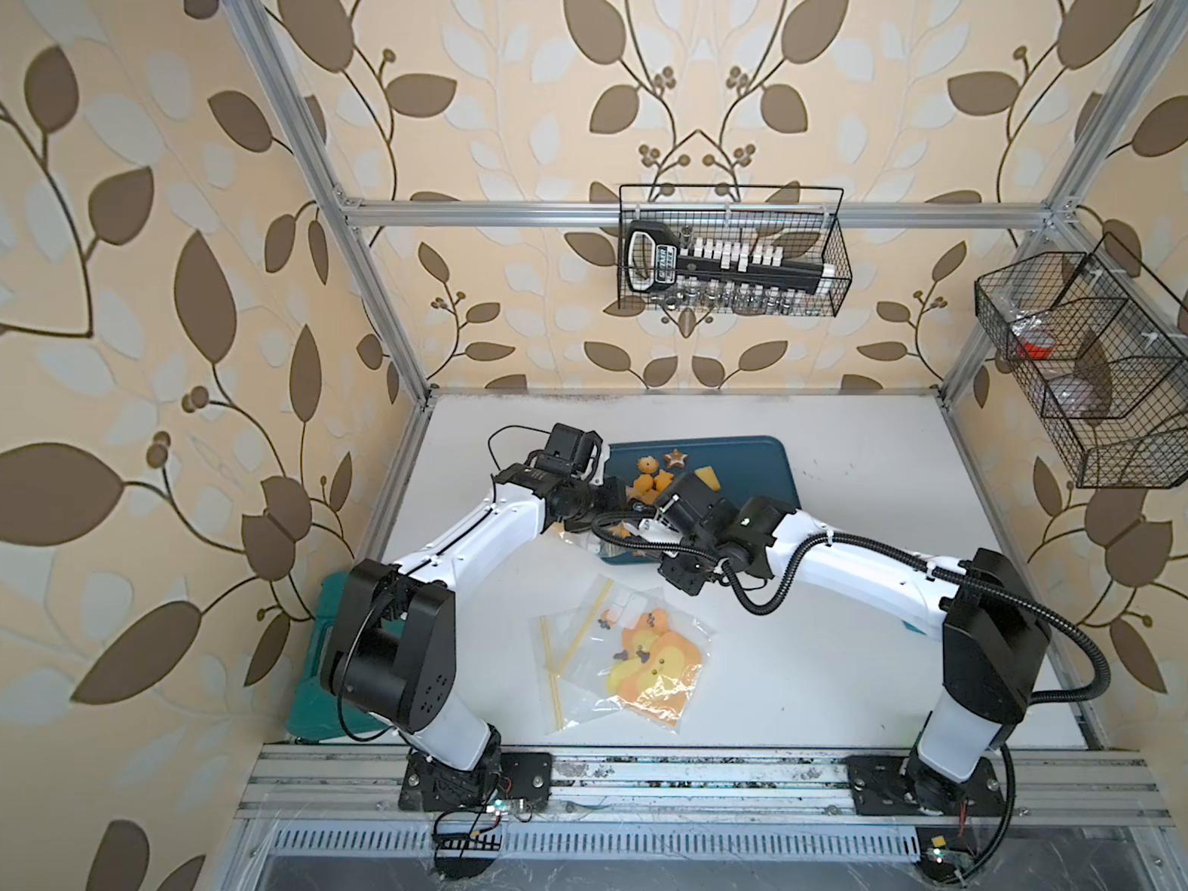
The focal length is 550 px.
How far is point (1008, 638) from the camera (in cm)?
48.3
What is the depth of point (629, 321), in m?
1.132
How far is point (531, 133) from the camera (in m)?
0.858
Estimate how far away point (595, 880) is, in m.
0.692
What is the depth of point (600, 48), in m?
0.771
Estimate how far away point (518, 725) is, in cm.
84.3
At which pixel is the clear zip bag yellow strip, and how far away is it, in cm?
(579, 643), 88.5 cm
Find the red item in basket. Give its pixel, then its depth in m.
(1025, 349), 0.824 m
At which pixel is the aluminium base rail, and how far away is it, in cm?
(285, 786), 76.5 cm
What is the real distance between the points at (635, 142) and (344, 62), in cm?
42.5
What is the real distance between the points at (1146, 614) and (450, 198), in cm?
123.6
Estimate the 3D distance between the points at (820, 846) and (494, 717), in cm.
48.1
